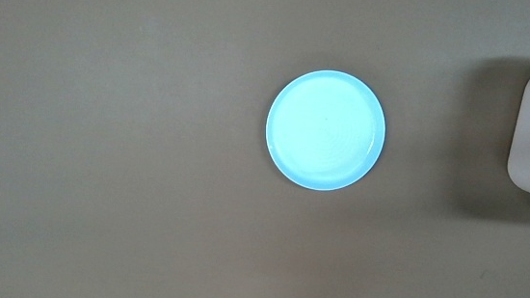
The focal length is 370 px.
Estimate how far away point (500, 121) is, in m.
0.586
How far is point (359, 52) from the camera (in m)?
0.571
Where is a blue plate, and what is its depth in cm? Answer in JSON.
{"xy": [325, 123], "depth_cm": 59.5}
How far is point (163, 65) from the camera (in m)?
0.588
